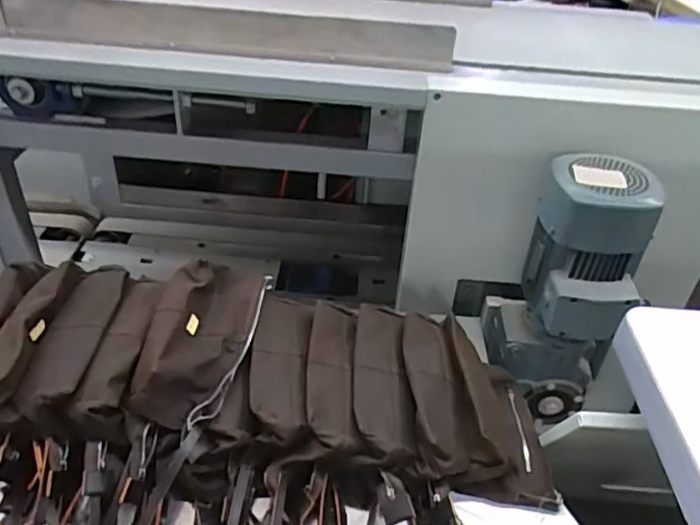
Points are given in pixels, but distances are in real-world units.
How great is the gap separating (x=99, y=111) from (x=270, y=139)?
1.027ft

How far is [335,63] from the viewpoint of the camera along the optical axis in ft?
3.173

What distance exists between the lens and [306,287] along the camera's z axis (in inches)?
58.81

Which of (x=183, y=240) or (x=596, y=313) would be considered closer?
(x=596, y=313)

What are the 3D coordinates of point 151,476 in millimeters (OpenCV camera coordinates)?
(-225, 242, 678)

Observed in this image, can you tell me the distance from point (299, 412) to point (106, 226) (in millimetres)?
1102

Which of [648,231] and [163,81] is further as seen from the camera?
[163,81]

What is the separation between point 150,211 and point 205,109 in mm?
702

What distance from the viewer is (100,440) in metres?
0.650

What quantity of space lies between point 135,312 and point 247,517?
28.7 cm

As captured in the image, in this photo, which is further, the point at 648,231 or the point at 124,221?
the point at 124,221

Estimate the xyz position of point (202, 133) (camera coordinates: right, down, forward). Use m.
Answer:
(-0.242, -0.213, 0.985)

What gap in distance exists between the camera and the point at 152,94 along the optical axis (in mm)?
973

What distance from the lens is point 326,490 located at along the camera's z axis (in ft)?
2.274

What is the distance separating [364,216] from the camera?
1.596 metres

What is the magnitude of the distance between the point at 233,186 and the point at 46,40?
760 mm

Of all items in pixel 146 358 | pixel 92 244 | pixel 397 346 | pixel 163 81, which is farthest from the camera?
pixel 92 244

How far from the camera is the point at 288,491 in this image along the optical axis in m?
0.671

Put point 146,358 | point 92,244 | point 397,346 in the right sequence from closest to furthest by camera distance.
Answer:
1. point 146,358
2. point 397,346
3. point 92,244

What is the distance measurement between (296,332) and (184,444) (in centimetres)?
20.1

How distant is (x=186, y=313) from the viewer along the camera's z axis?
739 millimetres

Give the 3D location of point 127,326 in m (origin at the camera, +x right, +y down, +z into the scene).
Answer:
(-0.277, 0.080, 0.746)

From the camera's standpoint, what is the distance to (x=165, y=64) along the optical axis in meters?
0.883
